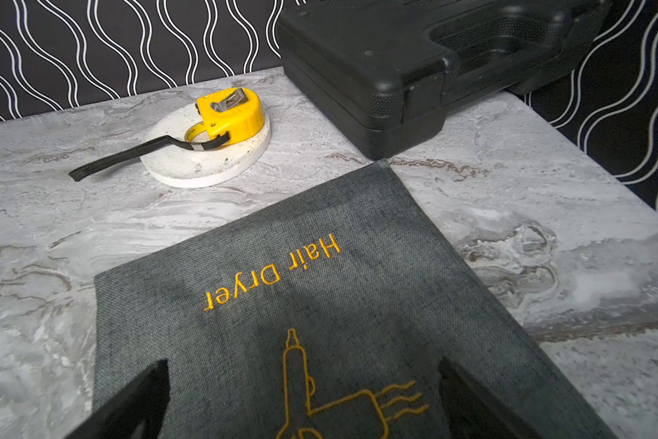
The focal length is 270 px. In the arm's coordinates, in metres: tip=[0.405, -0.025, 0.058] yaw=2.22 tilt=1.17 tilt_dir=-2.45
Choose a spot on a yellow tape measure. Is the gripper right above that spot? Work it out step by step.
Yellow tape measure: at (229, 111)
Spot straight below the gripper: (317, 406)
Gap right in the picture ≈ -0.072 m
Gap up in the picture ≈ 0.205 m
Picture right, in the arm's axes = (cos(yaw), sin(yaw)) = (cos(2.22), sin(2.22)) = (-0.605, 0.797)
Picture up, in the arm's axes = (-sin(yaw), cos(yaw)) = (-0.797, -0.605)
Move = gap right × picture right + gap up × picture up = -0.072 × (-0.605, 0.797) + 0.205 × (-0.797, -0.605) = (-0.120, -0.181) m
New position = tip + move = (0.405, -0.025) + (-0.120, -0.181) = (0.285, -0.206) m
Length of the move = √((-0.120)² + (-0.181)²) = 0.217 m
Lined up (within 0.02 m)? 0.217 ≥ 0.02, so no
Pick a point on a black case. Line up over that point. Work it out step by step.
Black case: at (436, 48)
Spot straight below the gripper: (317, 406)
Gap right in the picture ≈ 0.096 m
Gap up in the picture ≈ 0.199 m
Picture right, in the arm's axes = (cos(yaw), sin(yaw)) = (cos(2.22), sin(2.22)) = (-0.605, 0.797)
Picture up, in the arm's axes = (-sin(yaw), cos(yaw)) = (-0.797, -0.605)
Move = gap right × picture right + gap up × picture up = 0.096 × (-0.605, 0.797) + 0.199 × (-0.797, -0.605) = (-0.217, -0.044) m
New position = tip + move = (0.405, -0.025) + (-0.217, -0.044) = (0.188, -0.069) m
Length of the move = √((-0.217)² + (-0.044)²) = 0.221 m
Already lined up (within 0.02 m)? 0.221 ≥ 0.02, so no
